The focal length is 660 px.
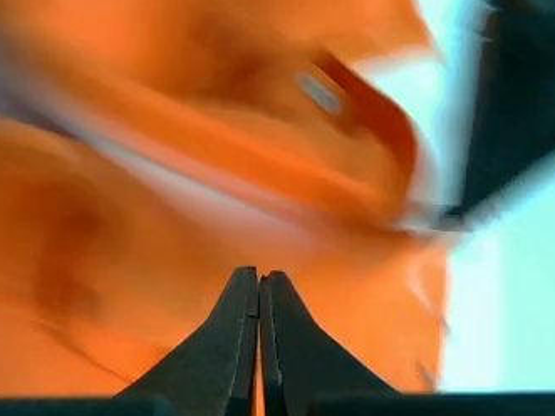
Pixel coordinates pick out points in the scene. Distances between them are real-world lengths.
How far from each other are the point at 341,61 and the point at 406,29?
11.8 centimetres

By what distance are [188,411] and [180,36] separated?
274 millimetres

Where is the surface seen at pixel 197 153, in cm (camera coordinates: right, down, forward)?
(-3.4, -2.3, 28.1)

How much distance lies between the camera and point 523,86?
0.754 feet

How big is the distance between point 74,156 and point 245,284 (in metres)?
0.147

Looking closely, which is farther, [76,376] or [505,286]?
[505,286]

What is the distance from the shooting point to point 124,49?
0.294 meters

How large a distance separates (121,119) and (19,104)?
0.043 m

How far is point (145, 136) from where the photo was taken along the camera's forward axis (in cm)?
26.4

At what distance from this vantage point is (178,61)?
32.5 centimetres

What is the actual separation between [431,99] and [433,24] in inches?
5.40

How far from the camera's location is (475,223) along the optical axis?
0.818 ft

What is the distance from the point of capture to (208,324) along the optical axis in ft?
0.359

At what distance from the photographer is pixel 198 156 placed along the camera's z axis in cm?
28.3

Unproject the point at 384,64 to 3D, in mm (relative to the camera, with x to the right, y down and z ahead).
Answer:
(76, -102, 467)

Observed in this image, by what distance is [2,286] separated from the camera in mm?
241

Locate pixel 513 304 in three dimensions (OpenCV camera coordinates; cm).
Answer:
(28.7, 11.7, 80.5)

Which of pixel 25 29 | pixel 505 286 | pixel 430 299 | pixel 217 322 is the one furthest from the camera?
pixel 505 286

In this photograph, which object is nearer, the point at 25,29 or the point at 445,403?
the point at 445,403

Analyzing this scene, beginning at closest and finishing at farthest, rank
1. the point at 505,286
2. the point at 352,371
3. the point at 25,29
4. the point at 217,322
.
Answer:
the point at 352,371, the point at 217,322, the point at 25,29, the point at 505,286

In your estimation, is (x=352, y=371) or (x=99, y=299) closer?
(x=352, y=371)

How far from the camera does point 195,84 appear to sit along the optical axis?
0.332 metres

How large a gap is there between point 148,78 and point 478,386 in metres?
0.553
